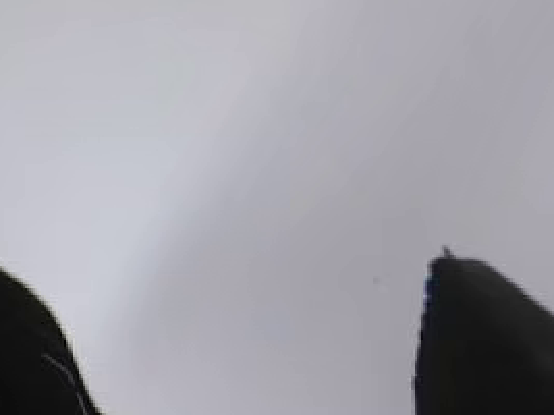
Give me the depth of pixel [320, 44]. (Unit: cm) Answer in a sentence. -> Pixel [320, 44] is at a depth of 37.8 cm.
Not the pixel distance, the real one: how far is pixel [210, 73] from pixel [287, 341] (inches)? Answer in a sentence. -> Pixel [210, 73] and pixel [287, 341] sit about 4.0 in from each other.
